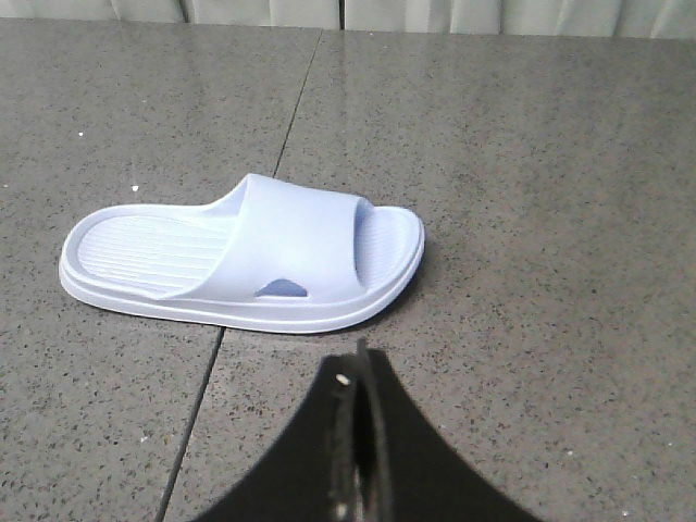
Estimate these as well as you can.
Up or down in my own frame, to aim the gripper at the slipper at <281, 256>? Down.
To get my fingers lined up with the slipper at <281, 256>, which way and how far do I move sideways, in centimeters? 4.3 cm to the left.
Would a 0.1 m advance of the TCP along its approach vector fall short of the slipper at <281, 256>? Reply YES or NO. YES
